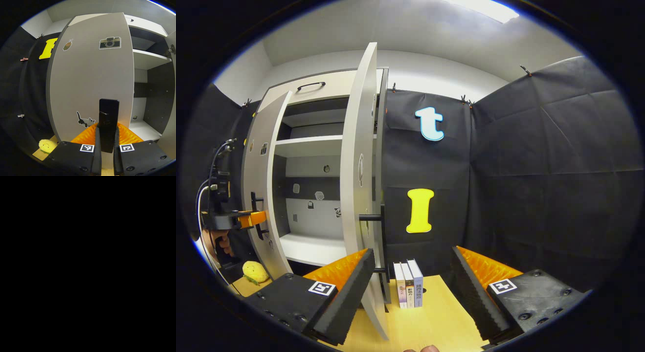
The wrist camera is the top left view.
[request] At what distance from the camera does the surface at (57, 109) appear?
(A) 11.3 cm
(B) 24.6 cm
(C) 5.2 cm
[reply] B
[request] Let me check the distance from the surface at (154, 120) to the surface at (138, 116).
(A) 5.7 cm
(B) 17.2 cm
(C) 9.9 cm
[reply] B
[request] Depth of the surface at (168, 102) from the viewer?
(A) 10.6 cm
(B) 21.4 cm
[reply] B
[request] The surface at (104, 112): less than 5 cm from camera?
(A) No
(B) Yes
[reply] A
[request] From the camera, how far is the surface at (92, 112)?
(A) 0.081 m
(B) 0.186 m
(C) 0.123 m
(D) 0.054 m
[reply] B
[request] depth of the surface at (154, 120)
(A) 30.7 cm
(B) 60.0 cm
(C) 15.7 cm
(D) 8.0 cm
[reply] A
